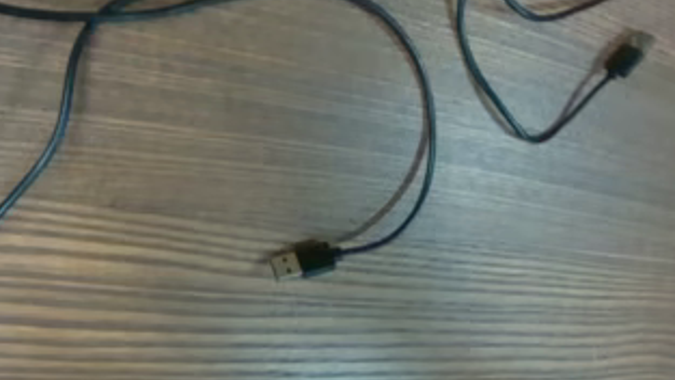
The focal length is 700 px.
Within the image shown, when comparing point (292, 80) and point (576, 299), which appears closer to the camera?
point (292, 80)

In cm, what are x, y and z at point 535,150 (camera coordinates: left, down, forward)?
(-11.0, -2.2, 39.3)

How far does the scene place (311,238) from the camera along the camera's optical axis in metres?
0.340

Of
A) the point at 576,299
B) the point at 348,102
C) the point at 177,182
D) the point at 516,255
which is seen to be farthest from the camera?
the point at 576,299

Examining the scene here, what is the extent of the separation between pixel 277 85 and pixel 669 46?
0.823 feet

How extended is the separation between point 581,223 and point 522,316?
67mm

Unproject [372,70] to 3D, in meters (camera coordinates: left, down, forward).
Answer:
(-0.016, -0.055, 0.333)

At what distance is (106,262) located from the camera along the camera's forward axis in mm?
296

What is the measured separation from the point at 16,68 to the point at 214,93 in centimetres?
7.7

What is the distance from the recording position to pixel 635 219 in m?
0.448

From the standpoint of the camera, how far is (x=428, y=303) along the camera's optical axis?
385mm

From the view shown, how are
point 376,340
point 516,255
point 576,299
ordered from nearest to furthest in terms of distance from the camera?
point 376,340 → point 516,255 → point 576,299

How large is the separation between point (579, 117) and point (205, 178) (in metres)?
0.219

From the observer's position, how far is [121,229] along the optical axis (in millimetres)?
296

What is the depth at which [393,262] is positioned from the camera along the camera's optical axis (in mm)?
367

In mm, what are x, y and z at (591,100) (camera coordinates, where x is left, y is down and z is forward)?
(-144, -50, 403)

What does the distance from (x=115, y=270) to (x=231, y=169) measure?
0.067 meters

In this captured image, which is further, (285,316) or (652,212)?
(652,212)

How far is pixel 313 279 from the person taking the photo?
0.346 m

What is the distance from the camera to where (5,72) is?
26.1 cm

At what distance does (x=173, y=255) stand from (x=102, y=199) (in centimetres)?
4.0

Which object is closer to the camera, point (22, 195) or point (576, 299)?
point (22, 195)

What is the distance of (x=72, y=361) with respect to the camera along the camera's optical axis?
29.9cm
